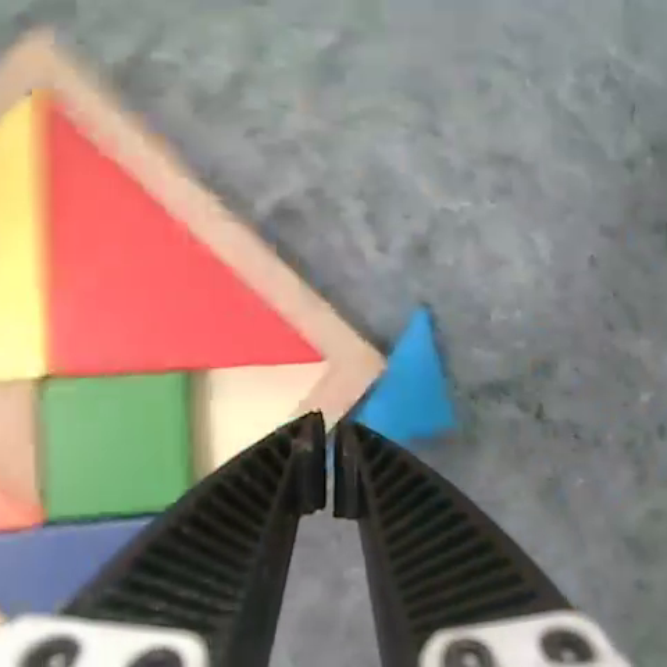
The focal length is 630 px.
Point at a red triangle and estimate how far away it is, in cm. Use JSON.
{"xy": [145, 278], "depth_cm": 15.8}
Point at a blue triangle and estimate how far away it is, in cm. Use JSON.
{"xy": [406, 393], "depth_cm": 17.2}
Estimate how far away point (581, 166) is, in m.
0.184
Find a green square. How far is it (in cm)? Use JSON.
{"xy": [113, 442], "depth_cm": 15.8}
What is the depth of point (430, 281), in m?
0.179
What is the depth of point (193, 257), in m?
0.160
